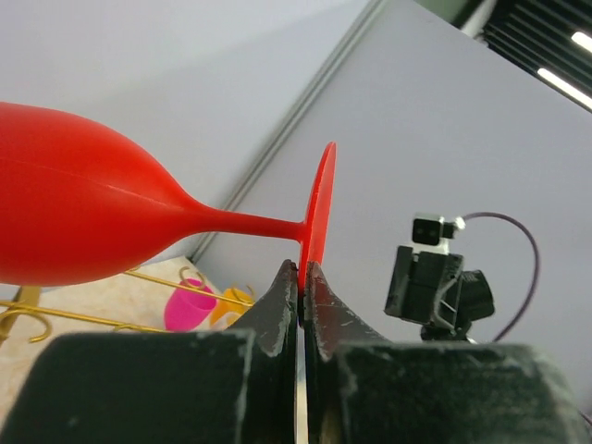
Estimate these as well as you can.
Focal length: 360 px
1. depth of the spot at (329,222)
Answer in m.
0.992 metres
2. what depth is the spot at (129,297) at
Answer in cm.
81.1 centimetres
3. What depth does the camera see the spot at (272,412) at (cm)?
5.7 centimetres
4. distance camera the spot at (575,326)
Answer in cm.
82.9 centimetres
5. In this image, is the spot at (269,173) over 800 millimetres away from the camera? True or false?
True
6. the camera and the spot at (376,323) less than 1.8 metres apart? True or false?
True
